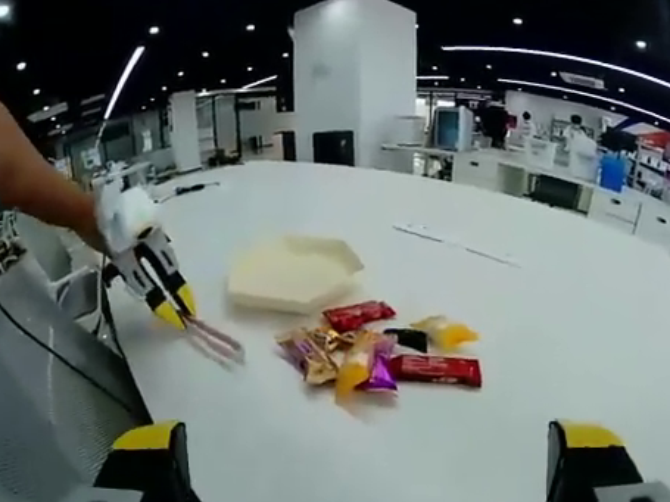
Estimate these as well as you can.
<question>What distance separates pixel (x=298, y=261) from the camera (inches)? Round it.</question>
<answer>Roughly 21 in.</answer>
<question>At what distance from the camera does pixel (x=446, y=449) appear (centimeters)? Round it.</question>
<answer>Estimated at 21 cm.</answer>
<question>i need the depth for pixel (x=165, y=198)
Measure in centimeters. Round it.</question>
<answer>123 cm.</answer>
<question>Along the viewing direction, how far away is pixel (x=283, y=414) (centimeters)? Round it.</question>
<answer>The depth is 26 cm.</answer>
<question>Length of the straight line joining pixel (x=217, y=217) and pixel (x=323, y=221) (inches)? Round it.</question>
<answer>My estimate is 13 in.</answer>
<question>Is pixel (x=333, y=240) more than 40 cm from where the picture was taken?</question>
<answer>yep</answer>
